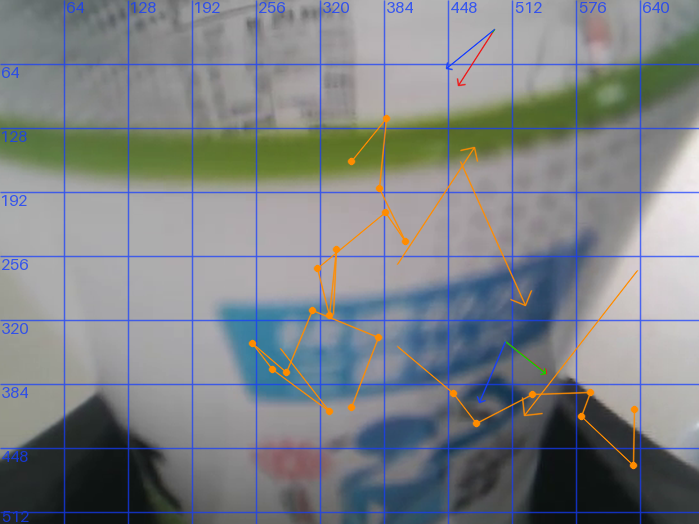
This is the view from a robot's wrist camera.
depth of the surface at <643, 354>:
19.4 cm
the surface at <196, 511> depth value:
6.8 cm
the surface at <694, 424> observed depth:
17.6 cm
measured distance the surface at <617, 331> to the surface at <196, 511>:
16.6 cm
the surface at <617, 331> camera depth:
20.1 cm
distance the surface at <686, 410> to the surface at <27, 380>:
19.3 cm
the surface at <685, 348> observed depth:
19.5 cm
